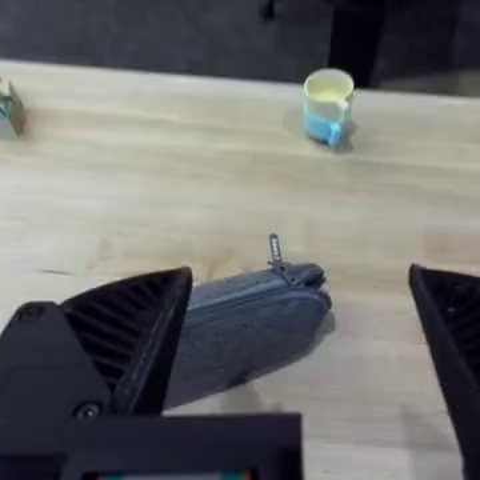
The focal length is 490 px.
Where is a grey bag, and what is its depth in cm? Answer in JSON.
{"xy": [256, 324], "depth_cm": 37.2}
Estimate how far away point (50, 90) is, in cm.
63.0
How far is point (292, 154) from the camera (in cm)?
58.3
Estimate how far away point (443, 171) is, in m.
0.579
